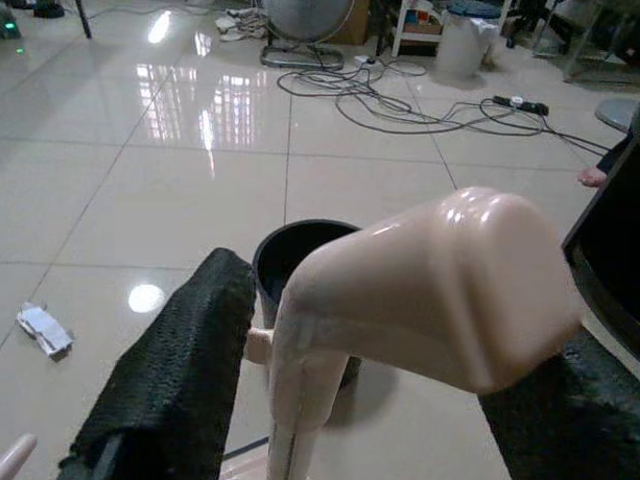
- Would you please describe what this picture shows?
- A glossy pale pink, hairdryer-shaped object is held up close between two black textured gripper fingers, above a shiny tiled floor with a black bin, tangled cables and a fan in the background.
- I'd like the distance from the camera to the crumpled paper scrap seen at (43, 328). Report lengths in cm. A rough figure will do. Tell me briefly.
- 83 centimetres or so.
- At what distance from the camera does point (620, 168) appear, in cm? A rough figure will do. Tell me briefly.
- About 94 centimetres.
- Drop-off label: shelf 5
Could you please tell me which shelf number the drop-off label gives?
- Shelf 5.
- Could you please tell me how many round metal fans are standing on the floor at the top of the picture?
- There is one fan at the top of the picture.
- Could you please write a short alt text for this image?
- A pale pink object close to the camera between black gripper fingers, over a glossy tiled floor.
